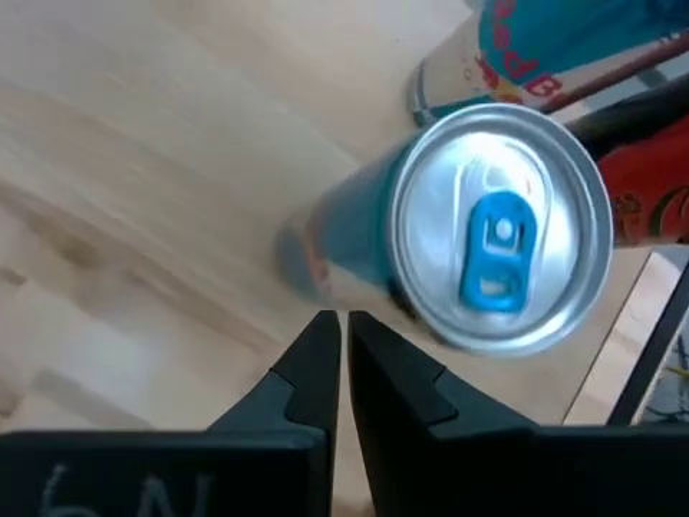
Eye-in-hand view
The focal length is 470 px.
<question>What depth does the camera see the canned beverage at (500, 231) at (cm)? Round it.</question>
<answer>10 centimeters</answer>
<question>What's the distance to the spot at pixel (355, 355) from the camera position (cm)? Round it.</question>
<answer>9 centimeters</answer>
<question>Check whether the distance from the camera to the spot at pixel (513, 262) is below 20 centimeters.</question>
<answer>Yes</answer>
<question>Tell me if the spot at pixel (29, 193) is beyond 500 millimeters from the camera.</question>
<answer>No</answer>
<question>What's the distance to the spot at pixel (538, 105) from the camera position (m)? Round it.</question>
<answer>0.18 meters</answer>
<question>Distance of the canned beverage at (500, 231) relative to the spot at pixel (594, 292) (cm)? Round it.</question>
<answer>3 centimeters</answer>
